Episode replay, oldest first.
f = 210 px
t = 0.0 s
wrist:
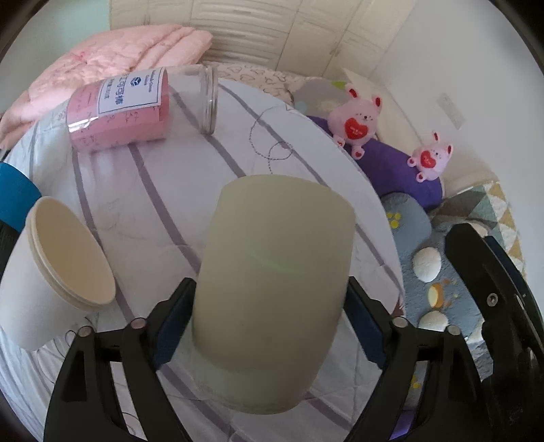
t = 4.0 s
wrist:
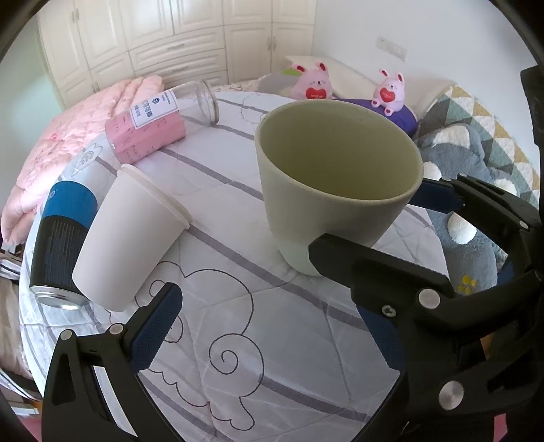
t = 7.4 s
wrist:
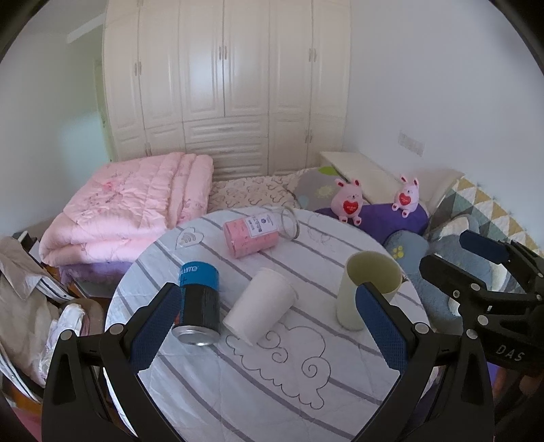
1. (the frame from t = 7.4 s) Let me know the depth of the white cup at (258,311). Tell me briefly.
About 24.4 centimeters.
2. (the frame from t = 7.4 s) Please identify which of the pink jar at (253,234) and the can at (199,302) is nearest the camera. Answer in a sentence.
I'd say the can.
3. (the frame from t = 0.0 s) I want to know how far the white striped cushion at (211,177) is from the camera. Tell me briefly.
Roughly 16.2 centimeters from the viewpoint.
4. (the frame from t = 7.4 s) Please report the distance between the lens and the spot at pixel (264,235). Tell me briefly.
Estimated at 36.5 centimeters.
